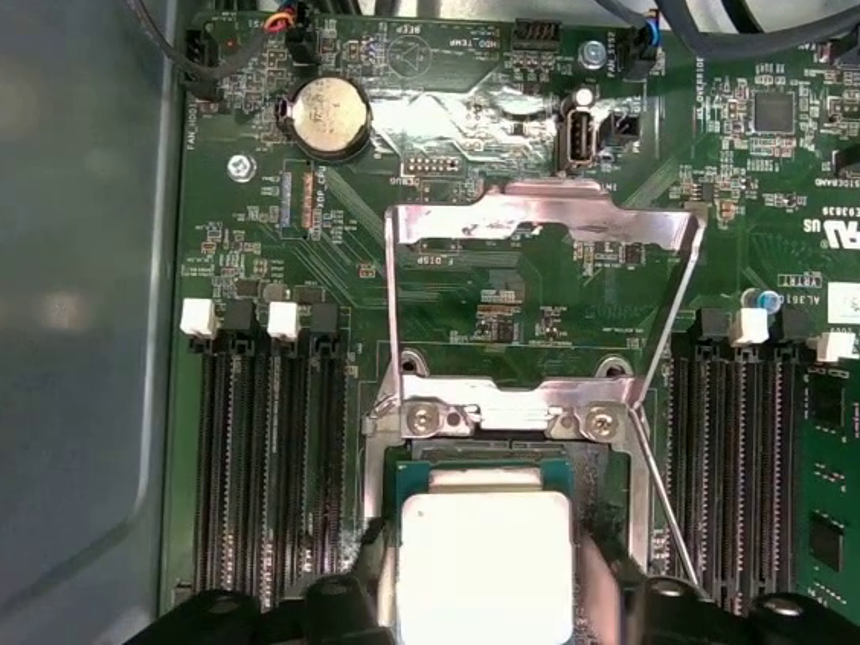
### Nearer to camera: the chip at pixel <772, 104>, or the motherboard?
The nearer one is the motherboard.

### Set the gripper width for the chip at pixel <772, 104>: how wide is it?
Something like 1.1 cm.

